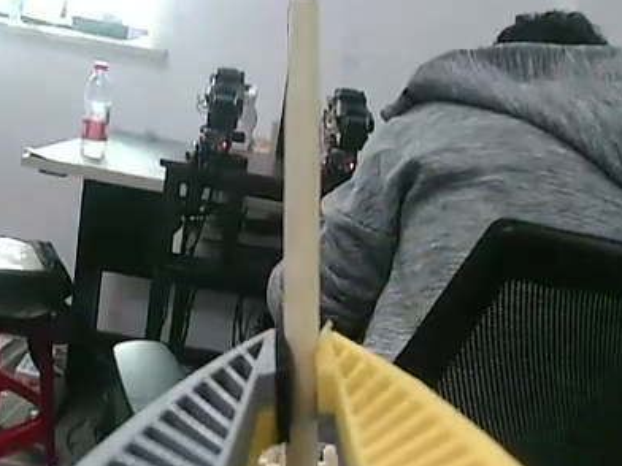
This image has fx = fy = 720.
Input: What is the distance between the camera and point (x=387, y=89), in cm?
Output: 205.8 cm.
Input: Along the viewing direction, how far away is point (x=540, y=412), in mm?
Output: 558 mm.
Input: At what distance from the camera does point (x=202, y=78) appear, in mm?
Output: 2084 mm.
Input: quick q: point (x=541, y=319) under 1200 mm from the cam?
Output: Yes.
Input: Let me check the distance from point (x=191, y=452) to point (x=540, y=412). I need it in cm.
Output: 51.2 cm.
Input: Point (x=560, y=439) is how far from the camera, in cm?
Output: 58.0 cm.
